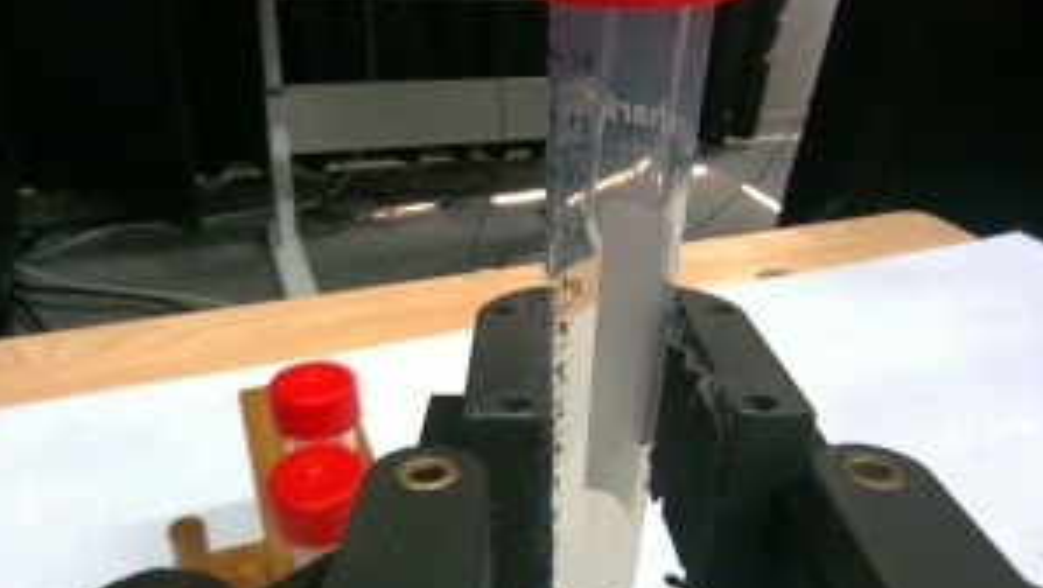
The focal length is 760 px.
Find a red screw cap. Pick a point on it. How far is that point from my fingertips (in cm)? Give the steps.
Where the fingertips would meet: pixel (597, 380), depth ≈ 11.4 cm
Red screw cap: pixel (316, 474), depth ≈ 15.6 cm
Forward = object depth - fingertip depth = 15.6 - 11.4 = 4.2 cm
Right of the fingertips ≈ -5.4 cm
Down from the fingertips ≈ 2.2 cm
Total distance = √(forward² + right² + down²) = √(4.2² + (-5.4)² + 2.2²) = 7.2 cm
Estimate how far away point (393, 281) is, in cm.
171.0
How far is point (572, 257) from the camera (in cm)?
7.7
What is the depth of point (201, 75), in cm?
191.9
